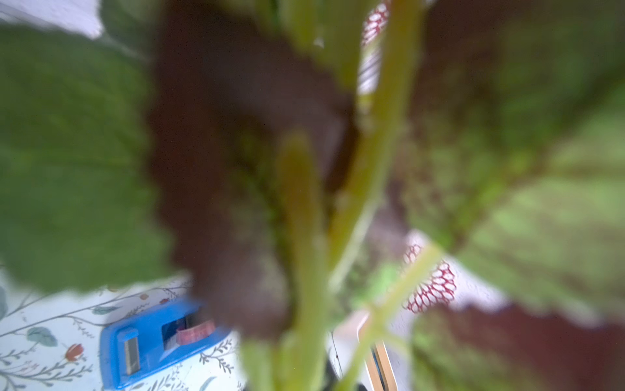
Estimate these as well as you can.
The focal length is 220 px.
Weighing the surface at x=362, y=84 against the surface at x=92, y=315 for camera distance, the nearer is the surface at x=362, y=84.
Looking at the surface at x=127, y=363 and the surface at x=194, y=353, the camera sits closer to the surface at x=127, y=363.
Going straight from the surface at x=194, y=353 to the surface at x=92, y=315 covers 102 millimeters.
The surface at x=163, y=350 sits 215 millimeters from the camera.
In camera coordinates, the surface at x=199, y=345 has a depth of 238 millimeters.
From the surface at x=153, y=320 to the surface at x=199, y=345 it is 55 millimeters.
